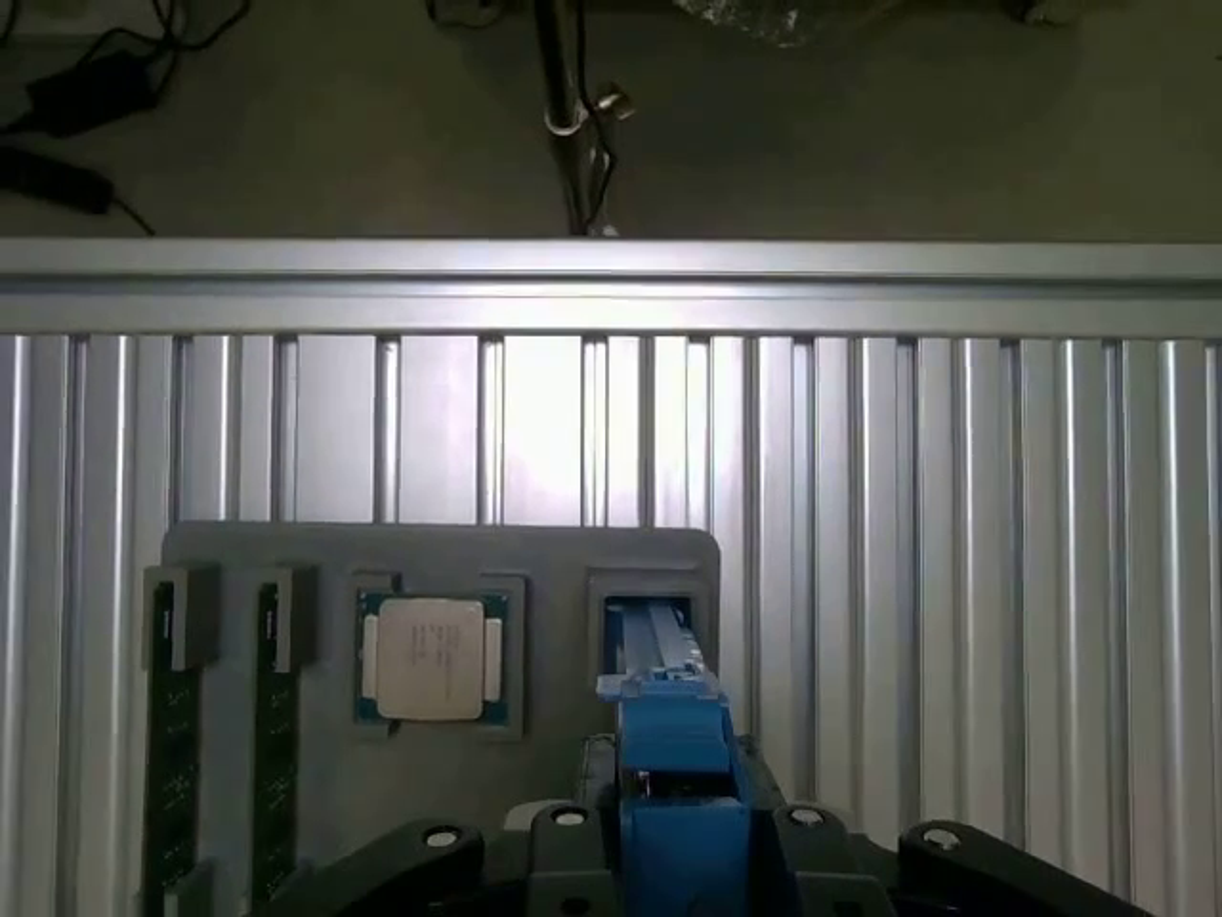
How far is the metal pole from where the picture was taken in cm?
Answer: ~45.0 cm.
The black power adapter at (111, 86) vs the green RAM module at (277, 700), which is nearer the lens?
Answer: The green RAM module.
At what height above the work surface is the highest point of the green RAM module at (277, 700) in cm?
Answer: ~2.7 cm.
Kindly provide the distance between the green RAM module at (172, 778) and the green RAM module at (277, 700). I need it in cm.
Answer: ~4.7 cm.
